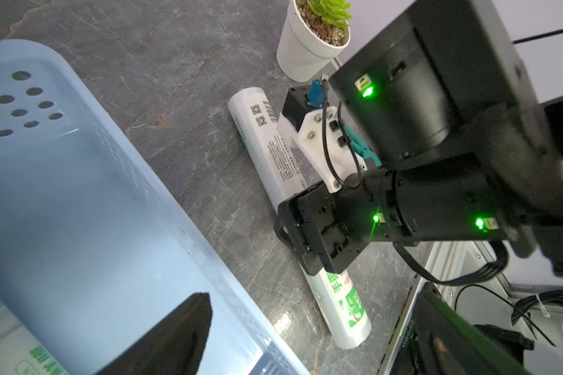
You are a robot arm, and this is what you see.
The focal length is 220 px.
fingertips—the light-blue basket near (x=105, y=255) distance?

Roughly 198 mm.

